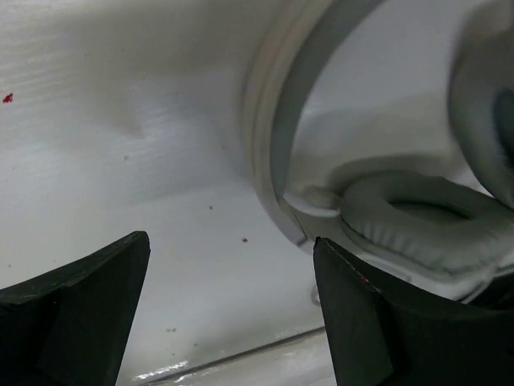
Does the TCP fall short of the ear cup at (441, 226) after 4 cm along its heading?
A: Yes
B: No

B

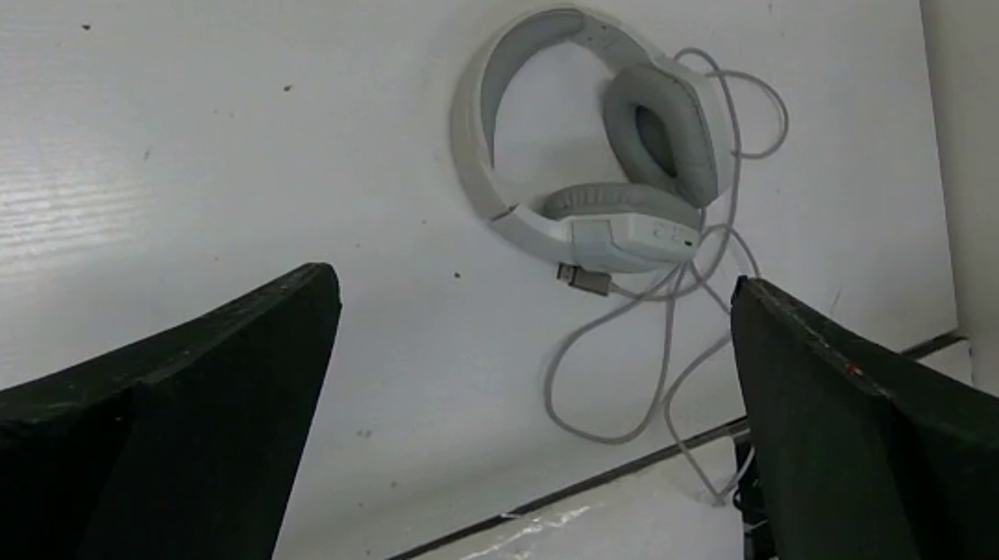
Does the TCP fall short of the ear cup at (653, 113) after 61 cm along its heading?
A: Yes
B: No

B

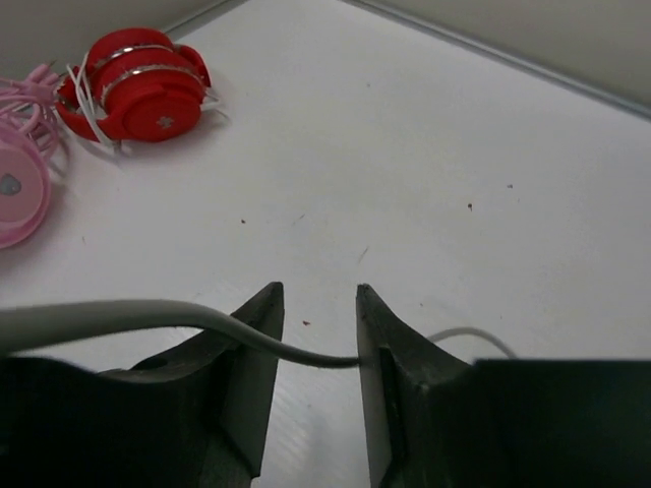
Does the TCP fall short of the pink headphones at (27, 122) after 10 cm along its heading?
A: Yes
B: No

A

